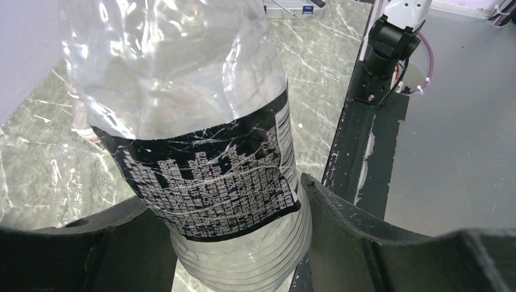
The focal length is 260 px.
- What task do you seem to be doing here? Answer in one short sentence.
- I seem to be picking up or moving a plastic-wrapped item with my gripper.
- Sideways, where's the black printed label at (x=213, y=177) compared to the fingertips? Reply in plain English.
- Best guess: 6 mm left.
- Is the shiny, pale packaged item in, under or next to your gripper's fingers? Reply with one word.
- In
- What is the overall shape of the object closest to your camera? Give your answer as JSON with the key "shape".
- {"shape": "roughly cylindrical"}
